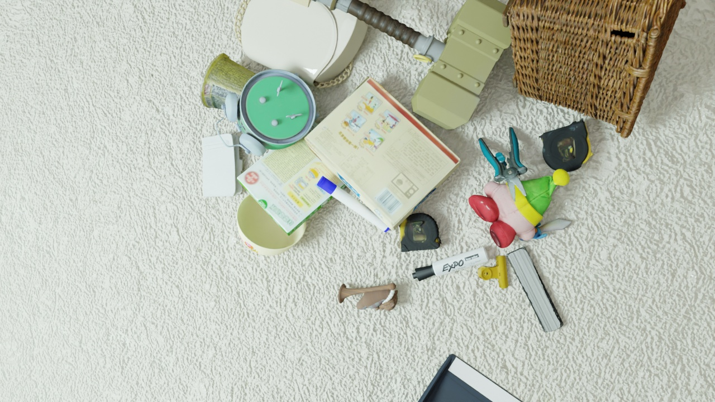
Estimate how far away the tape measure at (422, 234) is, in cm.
84.3
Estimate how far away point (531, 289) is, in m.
0.800
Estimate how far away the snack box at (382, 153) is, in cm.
83.5
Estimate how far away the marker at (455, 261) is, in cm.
83.6
